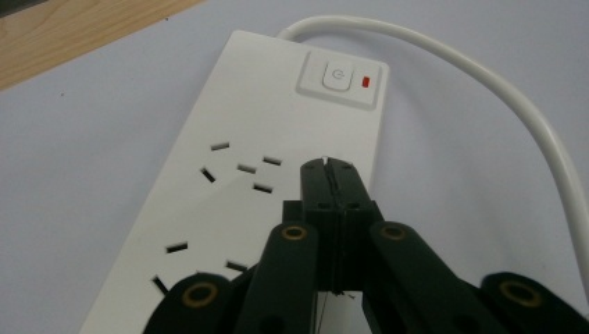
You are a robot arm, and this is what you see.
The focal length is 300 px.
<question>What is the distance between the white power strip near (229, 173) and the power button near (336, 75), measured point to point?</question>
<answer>69 millimeters</answer>
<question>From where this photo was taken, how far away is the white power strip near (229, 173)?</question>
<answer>123 millimeters</answer>
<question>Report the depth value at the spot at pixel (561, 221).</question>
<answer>145 millimeters</answer>
